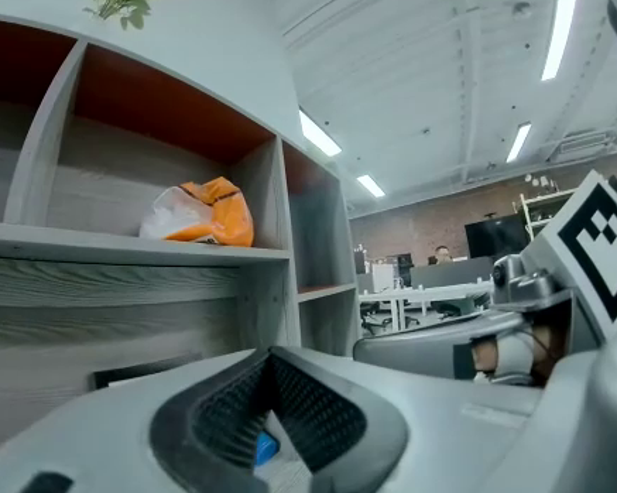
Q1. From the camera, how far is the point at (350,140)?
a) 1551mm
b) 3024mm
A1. b) 3024mm

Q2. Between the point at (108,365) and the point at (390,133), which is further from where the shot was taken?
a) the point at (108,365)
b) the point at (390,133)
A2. b) the point at (390,133)

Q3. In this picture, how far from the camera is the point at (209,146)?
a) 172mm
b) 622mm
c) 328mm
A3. c) 328mm

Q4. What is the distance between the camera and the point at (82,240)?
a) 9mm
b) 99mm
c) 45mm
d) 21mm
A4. b) 99mm

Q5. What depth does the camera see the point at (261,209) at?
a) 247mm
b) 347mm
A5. b) 347mm

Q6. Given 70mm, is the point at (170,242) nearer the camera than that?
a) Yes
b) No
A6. b) No

